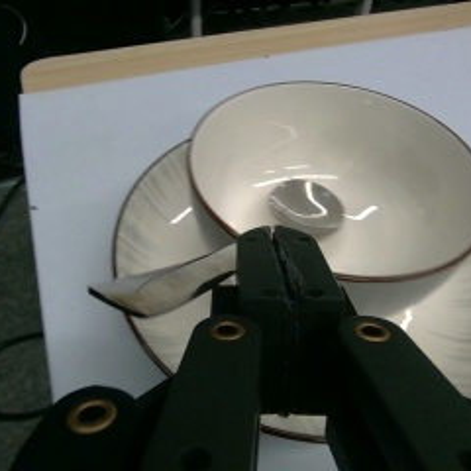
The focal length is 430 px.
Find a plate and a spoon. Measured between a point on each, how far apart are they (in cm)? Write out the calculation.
Plate: pixel (456, 309), depth: about 19.3 cm
Spoon: pixel (307, 207), depth: about 20.2 cm
Difference across the image: about 8.1 cm
Depth difference = 20.2 - 19.3 = 0.9 cm
Straight-line distance = sqrt(difference across the image^2 + depth difference^2) = sqrt(8.1^2 + 0.9^2) = 8.1 cm
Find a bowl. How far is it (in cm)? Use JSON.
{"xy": [328, 134], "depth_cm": 20.7}
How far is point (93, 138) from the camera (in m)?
0.289
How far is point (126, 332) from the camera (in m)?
0.197
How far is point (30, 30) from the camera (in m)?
1.347
